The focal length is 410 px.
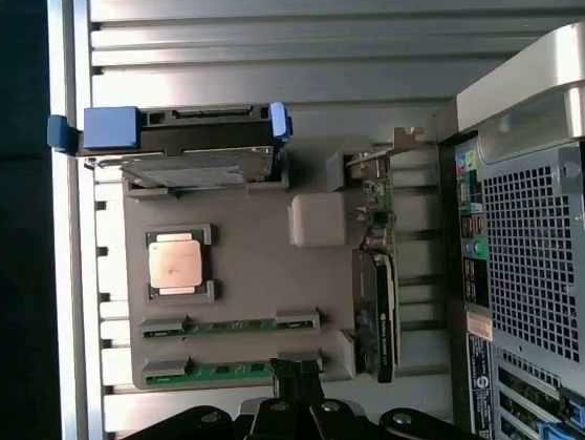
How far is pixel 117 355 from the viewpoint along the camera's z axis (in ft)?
1.15

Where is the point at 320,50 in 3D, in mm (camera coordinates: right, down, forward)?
(25, -153, 374)

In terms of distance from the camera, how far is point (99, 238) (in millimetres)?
352

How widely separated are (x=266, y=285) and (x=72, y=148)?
0.20 m

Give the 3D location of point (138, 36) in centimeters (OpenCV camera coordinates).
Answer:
(-13.8, -16.4, 36.1)

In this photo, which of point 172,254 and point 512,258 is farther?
point 172,254

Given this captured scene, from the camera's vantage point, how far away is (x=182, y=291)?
33.6cm

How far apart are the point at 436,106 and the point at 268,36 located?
16.6cm

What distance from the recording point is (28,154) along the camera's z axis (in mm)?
1178

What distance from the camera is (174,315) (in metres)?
0.34

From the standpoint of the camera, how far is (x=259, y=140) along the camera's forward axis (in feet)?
0.67

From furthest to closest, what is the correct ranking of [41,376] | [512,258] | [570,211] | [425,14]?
[41,376] → [425,14] → [512,258] → [570,211]

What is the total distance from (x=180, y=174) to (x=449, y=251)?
23.6 centimetres

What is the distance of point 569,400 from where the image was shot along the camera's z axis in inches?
9.39

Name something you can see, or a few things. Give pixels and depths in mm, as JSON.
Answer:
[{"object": "grey holder", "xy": [257, 264], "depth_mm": 351}, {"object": "upright expansion card", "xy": [376, 307], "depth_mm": 285}, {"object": "hard drive", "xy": [194, 148], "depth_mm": 204}, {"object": "silver processor", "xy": [174, 264], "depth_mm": 333}]

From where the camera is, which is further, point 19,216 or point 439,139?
point 19,216

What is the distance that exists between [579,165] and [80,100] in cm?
37.2

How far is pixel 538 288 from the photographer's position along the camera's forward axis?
0.26 m
